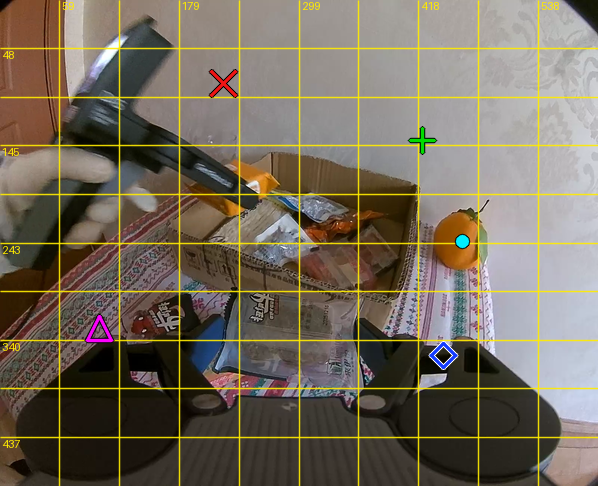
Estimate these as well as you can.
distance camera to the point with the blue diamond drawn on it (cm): 7.8
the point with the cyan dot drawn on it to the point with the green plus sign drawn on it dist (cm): 16.2
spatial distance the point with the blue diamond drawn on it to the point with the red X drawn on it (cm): 54.3
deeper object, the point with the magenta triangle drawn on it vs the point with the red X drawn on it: point with the red X drawn on it
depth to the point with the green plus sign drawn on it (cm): 35.9
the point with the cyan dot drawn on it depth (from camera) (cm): 32.2
